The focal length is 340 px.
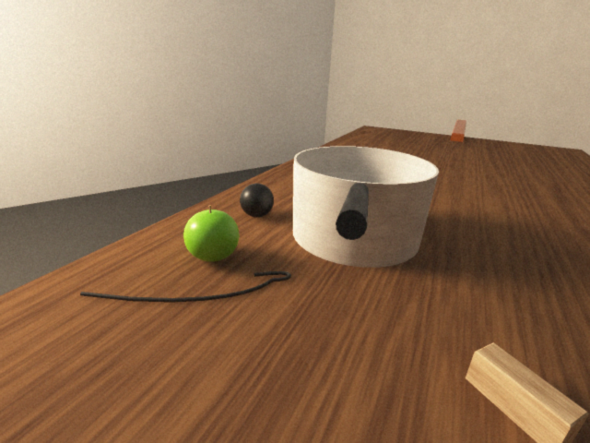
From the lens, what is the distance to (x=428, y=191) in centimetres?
42.4

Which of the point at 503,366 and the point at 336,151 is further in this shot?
the point at 336,151

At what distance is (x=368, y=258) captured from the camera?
17.08 inches

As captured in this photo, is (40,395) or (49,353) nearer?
(40,395)

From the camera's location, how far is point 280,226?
1.771 ft

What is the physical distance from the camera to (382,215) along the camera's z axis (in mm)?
407

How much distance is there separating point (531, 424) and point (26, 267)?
202.6cm

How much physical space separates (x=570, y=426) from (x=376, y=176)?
1.372 ft

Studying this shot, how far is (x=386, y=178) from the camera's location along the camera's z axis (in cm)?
56.8

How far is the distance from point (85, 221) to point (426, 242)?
2.21 meters

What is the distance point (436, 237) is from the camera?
0.53 meters

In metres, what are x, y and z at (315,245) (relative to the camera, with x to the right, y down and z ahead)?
(0.028, 0.032, 0.454)

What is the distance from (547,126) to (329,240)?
239.9 cm

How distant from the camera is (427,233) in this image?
21.28 inches

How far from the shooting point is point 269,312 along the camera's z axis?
1.153 feet

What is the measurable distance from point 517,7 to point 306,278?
103.39 inches

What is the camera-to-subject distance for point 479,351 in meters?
0.27

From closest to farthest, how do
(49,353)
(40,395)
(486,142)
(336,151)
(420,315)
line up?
1. (40,395)
2. (49,353)
3. (420,315)
4. (336,151)
5. (486,142)

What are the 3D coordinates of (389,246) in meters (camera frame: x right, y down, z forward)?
(0.121, 0.032, 0.430)

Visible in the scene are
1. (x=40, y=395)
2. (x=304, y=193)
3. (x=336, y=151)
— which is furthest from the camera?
(x=336, y=151)

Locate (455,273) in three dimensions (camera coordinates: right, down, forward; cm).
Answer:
(20.8, 6.7, 43.4)

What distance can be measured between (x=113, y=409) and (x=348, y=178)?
461mm

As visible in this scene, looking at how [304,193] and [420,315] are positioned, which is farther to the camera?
[304,193]
